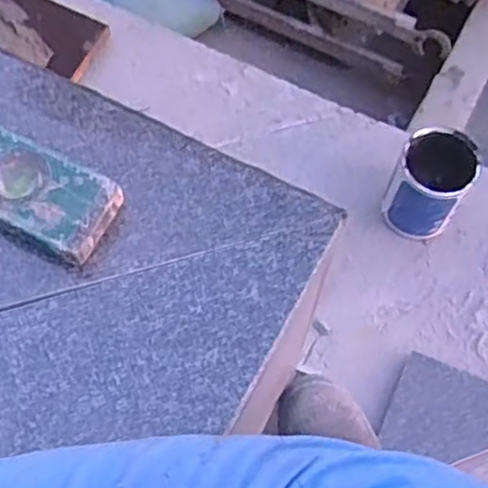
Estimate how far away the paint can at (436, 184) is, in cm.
86.9
